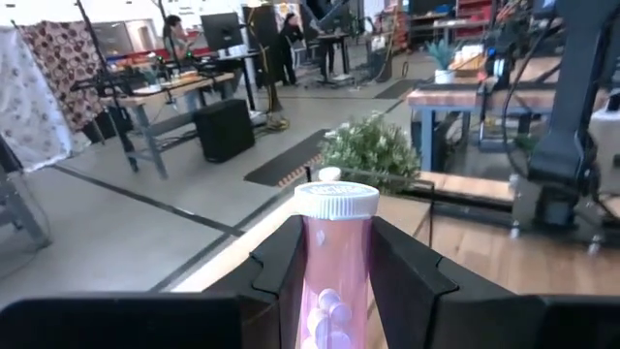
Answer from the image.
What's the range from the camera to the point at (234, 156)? Roughly 352cm.
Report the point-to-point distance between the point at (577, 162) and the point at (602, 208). Roughly 11cm.
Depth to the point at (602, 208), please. Roughly 52cm.
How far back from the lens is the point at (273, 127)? Roughly 424cm.
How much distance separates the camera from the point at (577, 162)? Roughly 49cm.
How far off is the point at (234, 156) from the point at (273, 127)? Roughly 91cm.
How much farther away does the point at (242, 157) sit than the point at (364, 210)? Roughly 343cm.
